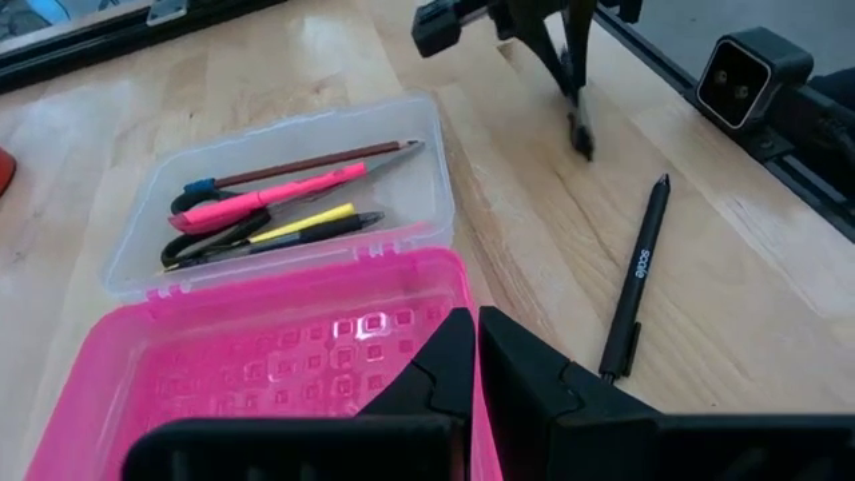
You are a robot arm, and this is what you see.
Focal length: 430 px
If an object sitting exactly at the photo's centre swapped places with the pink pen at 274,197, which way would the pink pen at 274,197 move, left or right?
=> right
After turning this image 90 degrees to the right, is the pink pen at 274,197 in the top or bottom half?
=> top
